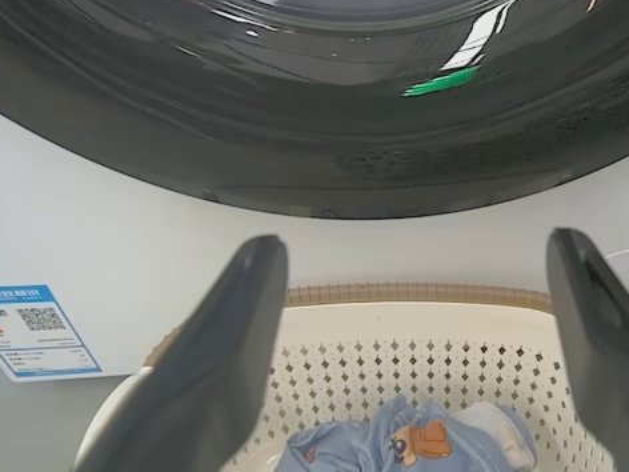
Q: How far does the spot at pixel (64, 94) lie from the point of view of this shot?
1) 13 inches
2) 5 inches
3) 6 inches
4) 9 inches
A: 1
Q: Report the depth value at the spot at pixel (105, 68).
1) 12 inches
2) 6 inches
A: 1
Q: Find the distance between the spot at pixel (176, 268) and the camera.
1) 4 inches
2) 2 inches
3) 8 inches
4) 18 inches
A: 4
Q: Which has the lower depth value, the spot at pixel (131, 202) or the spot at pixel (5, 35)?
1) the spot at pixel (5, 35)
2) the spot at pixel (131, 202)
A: 1
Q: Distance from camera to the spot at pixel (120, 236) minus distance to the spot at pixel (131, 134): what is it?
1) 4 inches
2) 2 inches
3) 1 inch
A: 1
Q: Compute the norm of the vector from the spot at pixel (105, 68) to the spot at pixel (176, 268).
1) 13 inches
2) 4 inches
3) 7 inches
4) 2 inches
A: 3
